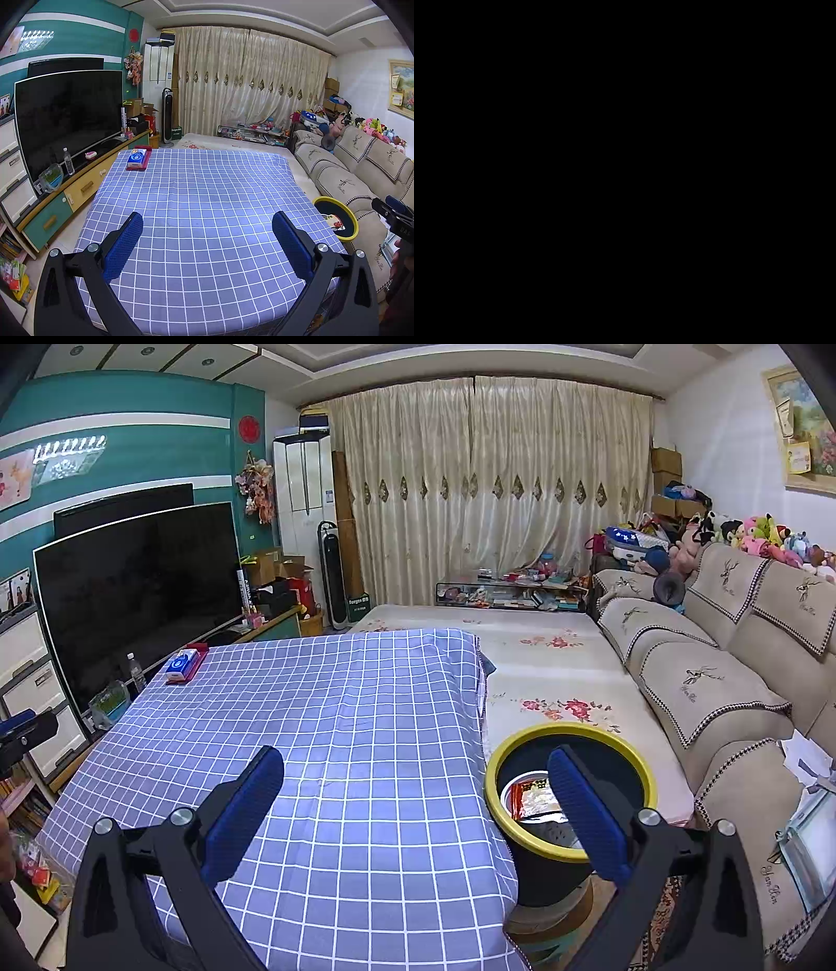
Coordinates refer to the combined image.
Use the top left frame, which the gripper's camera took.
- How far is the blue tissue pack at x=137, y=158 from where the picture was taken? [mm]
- Roughly 483 millimetres from the viewpoint.
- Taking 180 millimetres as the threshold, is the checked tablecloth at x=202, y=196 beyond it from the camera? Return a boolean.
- true
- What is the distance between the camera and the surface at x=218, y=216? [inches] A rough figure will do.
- About 14 inches from the camera.
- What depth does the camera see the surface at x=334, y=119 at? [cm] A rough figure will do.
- Roughly 187 centimetres from the viewpoint.
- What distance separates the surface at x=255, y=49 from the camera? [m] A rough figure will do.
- It's 2.09 metres away.
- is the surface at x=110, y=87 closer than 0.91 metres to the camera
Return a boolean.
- false
